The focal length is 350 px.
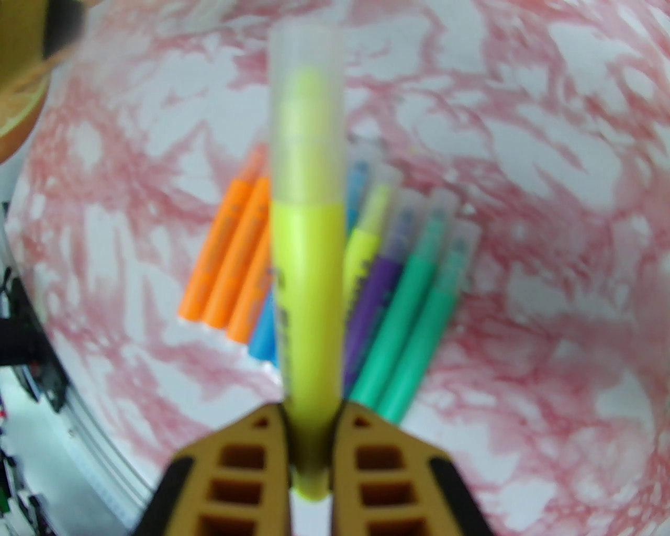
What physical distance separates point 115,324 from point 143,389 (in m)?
0.058

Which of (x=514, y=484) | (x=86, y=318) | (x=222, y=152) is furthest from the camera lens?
(x=86, y=318)

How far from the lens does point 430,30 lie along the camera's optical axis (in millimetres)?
176

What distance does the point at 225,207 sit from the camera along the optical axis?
20.0cm

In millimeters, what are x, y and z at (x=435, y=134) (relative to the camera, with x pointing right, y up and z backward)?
(65, 64, -172)

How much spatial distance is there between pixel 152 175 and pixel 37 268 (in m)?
0.236

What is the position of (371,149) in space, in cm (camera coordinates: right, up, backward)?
(3.1, 5.7, -18.4)

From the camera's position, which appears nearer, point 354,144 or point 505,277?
point 505,277

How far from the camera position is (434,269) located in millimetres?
158

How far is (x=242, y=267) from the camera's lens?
0.194 m

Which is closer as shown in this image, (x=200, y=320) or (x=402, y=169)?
(x=402, y=169)

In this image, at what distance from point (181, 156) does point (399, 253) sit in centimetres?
16.9

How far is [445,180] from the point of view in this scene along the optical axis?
16.9 cm

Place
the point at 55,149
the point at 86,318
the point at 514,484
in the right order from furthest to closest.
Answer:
the point at 55,149, the point at 86,318, the point at 514,484

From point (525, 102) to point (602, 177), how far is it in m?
0.061

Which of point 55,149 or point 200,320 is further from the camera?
point 55,149

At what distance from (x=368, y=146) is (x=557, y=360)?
0.156 metres

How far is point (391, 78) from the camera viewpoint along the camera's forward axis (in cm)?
18.3

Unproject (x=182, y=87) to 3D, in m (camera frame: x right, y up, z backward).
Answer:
(-0.105, 0.134, -0.243)

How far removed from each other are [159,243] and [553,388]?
26.7 centimetres

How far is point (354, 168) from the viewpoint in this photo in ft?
0.594

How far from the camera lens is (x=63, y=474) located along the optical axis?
302mm

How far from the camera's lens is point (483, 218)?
161mm
